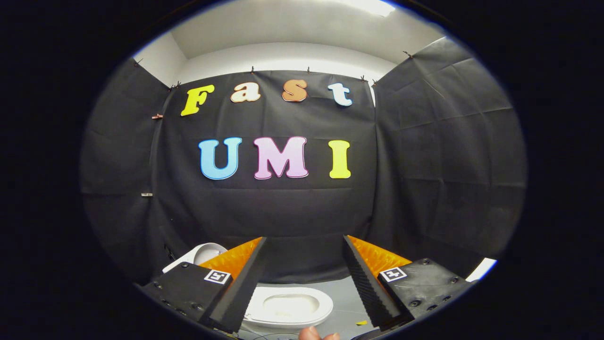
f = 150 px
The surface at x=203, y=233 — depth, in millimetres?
Maybe 854 millimetres.

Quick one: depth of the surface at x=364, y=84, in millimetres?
Approximately 1173 millimetres.

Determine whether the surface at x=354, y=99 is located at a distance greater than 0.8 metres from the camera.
yes

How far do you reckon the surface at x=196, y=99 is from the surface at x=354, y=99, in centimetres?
I get 135.6 centimetres.

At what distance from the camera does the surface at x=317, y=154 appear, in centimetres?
Approximately 104.7 centimetres.

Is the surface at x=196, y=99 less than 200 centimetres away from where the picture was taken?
yes

